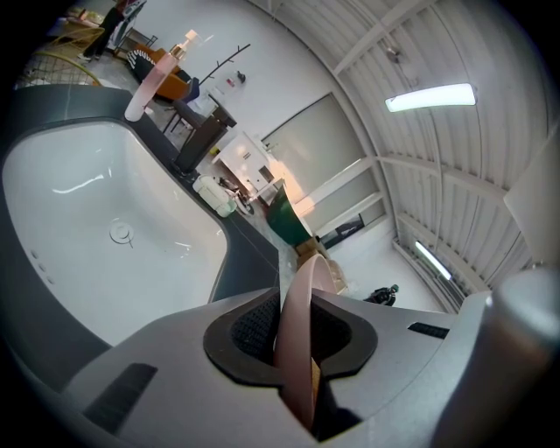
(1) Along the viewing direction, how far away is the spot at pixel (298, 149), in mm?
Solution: 2470
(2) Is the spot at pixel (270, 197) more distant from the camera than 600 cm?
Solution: No.
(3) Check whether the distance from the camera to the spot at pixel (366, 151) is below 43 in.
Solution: No.
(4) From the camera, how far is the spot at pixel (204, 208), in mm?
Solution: 286
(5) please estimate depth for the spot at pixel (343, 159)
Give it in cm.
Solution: 261.5
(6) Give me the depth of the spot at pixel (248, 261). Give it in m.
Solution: 0.316
